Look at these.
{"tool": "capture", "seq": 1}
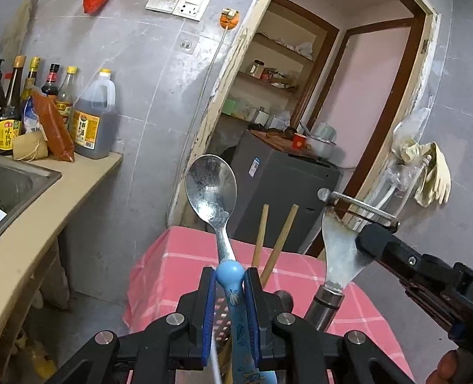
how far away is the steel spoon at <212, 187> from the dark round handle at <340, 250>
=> 3.6 inches
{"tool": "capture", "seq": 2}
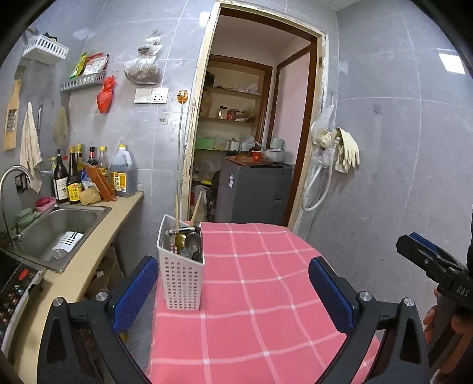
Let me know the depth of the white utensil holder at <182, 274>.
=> 11.0 inches
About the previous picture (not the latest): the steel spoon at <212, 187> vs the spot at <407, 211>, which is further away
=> the spot at <407, 211>
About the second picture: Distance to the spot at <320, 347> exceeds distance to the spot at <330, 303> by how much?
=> 6.6 inches
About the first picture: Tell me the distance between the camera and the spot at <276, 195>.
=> 48.3 inches
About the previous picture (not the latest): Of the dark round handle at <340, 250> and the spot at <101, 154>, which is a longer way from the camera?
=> the spot at <101, 154>
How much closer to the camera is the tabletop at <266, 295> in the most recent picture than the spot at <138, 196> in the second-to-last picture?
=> 13.5 inches
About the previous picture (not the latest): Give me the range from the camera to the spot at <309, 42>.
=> 68.1 inches
